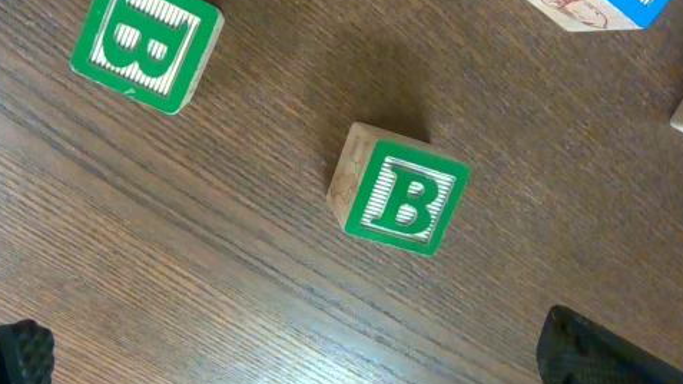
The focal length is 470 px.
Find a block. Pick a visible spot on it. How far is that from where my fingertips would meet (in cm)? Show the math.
Where the fingertips would meet: at (276, 344), depth ≈ 9.5 cm
Block: at (152, 27), depth ≈ 12.0 cm
Ahead = object depth - fingertip depth = 12.0 - 9.5 = 2.5 cm
Right of the fingertips ≈ -3.2 cm
Down from the fingertips ≈ -7.3 cm
Total distance = √(ahead² + right² + down²) = √(2.5² + (-3.2)² + (-7.3)²) = 8.4 cm
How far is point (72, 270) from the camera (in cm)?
16.7
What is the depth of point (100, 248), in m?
0.17
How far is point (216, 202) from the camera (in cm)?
16.4
